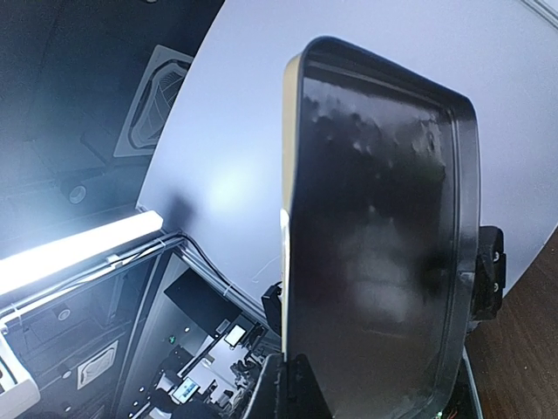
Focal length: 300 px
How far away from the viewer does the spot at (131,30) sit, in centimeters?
about 153.3cm
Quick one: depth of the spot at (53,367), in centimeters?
about 244.3cm
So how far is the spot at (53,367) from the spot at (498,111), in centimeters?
about 432.9cm
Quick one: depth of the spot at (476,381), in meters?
about 0.401m
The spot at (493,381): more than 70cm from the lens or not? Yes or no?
no
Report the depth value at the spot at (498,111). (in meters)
about 0.479m
